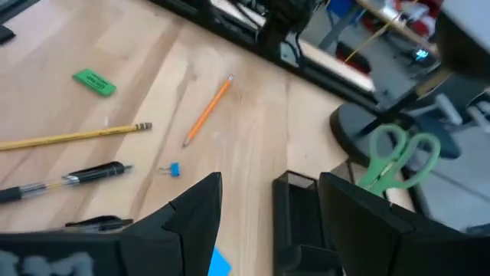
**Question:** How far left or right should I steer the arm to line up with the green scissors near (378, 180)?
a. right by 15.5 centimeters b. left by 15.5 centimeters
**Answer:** a

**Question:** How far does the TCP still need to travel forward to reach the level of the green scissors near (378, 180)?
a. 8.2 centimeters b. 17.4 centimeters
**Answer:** b

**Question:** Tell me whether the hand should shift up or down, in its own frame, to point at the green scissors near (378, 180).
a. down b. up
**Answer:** a

